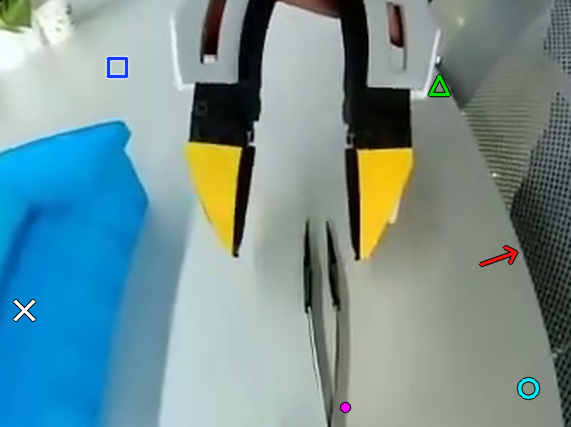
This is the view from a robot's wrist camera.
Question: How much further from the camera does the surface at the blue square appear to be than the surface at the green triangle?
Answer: 7 cm

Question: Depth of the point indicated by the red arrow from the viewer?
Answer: 16 cm

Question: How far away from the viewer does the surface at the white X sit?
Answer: 16 cm

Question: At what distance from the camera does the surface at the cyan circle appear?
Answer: 12 cm

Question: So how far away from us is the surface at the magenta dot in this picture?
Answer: 12 cm

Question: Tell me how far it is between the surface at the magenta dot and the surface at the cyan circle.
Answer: 8 cm

